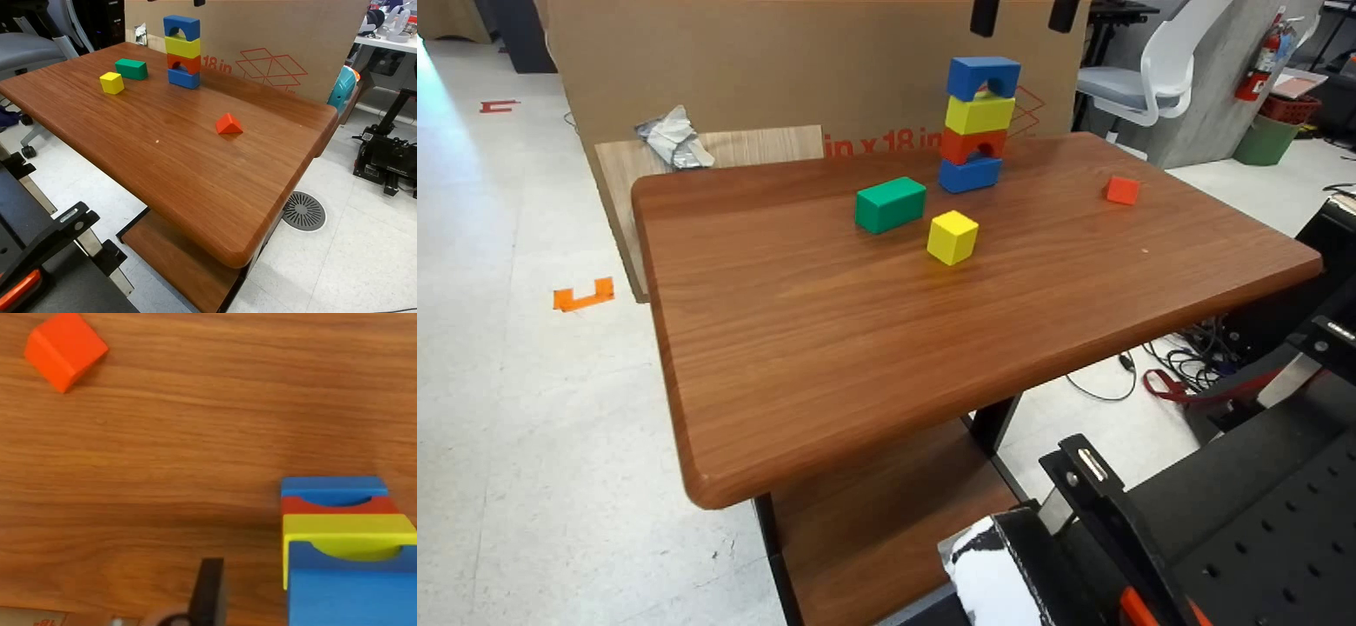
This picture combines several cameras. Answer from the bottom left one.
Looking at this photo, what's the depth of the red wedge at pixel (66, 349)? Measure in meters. That's 0.258 meters.
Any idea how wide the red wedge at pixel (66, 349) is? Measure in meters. Maybe 0.038 meters.
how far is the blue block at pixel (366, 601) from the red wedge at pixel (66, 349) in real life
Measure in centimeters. Roughly 20.3 centimeters.
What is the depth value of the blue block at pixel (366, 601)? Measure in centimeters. Somewhere near 19.2 centimeters.
